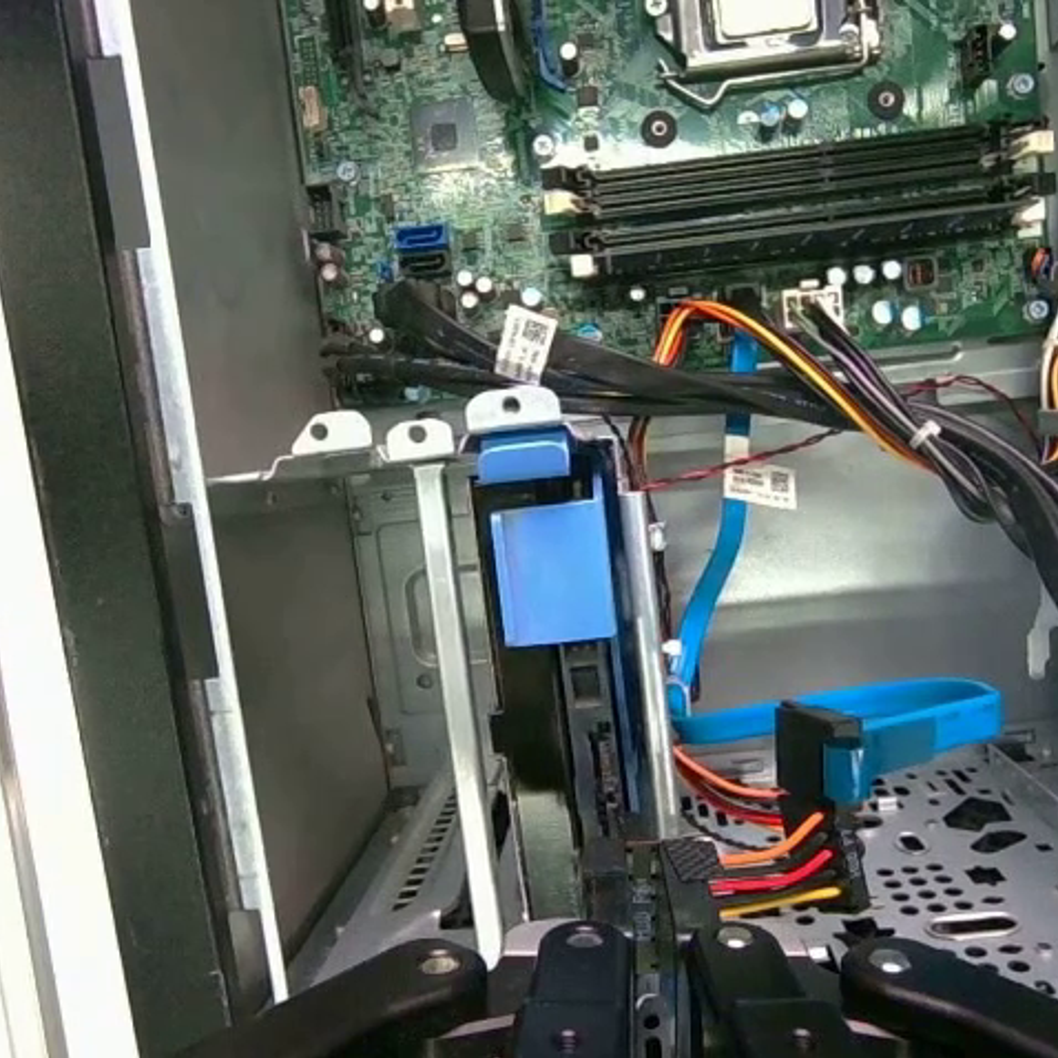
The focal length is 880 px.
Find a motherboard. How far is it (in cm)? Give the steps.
Position in the image: (589, 164)
Edges: (306, 175), (1048, 175)
Apparent size = 1048 - 306 = 742 px
True size ≈ 24.2 cm
Distance = focal length · true size / apparent size = 880 · 24.2 / 742 = 28.7 cm
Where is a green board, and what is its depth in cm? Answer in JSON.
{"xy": [355, 127], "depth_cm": 29.6}
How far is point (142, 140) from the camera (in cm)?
15.1
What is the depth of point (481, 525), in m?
0.166
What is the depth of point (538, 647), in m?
0.173
